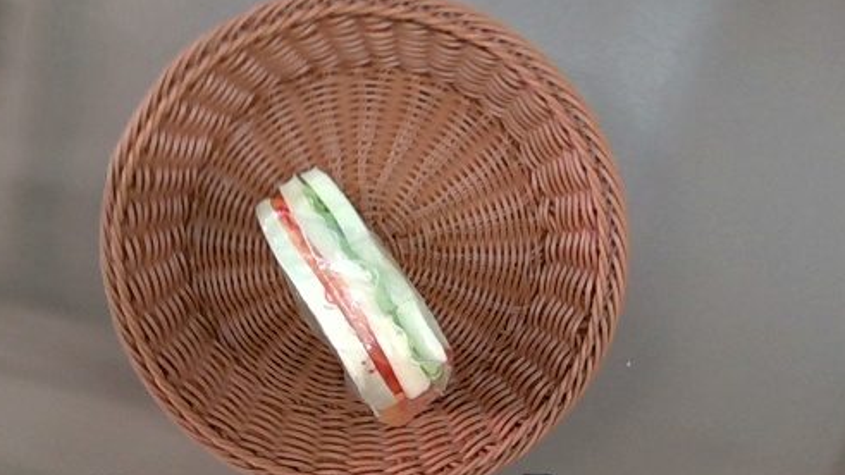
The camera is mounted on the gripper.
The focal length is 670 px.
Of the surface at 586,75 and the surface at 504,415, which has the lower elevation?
surface at 586,75

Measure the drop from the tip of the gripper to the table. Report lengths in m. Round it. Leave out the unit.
0.27

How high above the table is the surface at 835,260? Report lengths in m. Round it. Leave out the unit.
0.00

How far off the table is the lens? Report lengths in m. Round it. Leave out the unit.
0.42

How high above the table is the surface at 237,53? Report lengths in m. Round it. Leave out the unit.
0.05

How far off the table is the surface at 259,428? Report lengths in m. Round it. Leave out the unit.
0.04

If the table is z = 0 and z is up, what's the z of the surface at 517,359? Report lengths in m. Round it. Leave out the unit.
0.02

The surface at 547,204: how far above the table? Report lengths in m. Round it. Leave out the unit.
0.02

